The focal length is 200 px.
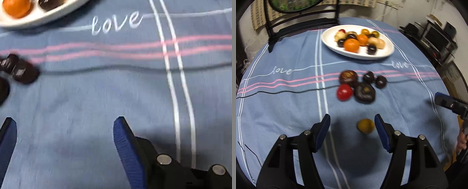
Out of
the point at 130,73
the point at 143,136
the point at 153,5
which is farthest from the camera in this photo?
the point at 153,5

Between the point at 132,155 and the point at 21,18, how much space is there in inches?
10.94

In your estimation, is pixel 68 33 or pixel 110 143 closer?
pixel 110 143

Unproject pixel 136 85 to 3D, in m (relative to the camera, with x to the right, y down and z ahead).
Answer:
(0.019, -0.008, 0.189)

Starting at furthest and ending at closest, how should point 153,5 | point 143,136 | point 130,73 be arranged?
point 153,5 → point 130,73 → point 143,136

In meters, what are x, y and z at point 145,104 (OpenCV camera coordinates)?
(0.027, 0.009, 0.180)

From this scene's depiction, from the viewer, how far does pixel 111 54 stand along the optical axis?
0.212 metres

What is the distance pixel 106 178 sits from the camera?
15.9 cm

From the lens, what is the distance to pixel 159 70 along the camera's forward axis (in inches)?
7.61

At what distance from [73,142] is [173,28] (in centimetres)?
15.8

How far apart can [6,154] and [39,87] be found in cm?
13.9

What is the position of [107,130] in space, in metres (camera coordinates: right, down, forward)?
(-0.007, 0.033, 0.178)

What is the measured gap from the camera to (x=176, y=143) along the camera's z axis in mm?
159

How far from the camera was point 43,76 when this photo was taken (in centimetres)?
22.2

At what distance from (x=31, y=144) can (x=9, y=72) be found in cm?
10.0

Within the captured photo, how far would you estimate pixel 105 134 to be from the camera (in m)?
0.177

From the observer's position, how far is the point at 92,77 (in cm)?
20.4

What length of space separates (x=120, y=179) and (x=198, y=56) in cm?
13.6

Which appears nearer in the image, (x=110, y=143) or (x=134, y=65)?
(x=110, y=143)

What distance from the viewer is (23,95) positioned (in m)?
0.217

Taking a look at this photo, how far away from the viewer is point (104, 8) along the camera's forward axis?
24.6cm

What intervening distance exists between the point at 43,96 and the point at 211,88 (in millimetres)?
175

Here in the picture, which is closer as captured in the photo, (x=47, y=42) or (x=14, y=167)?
(x=14, y=167)
